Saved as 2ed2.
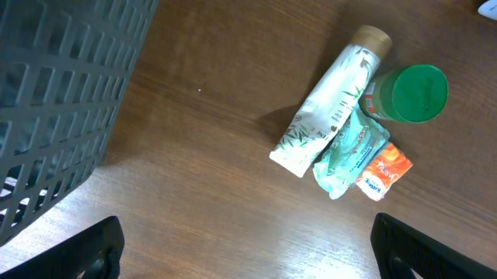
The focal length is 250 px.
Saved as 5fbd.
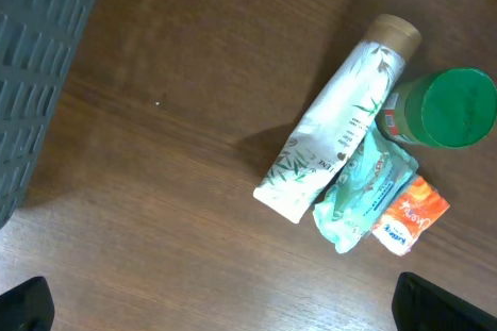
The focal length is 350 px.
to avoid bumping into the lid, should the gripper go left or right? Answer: left
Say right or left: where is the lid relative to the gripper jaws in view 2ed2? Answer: right
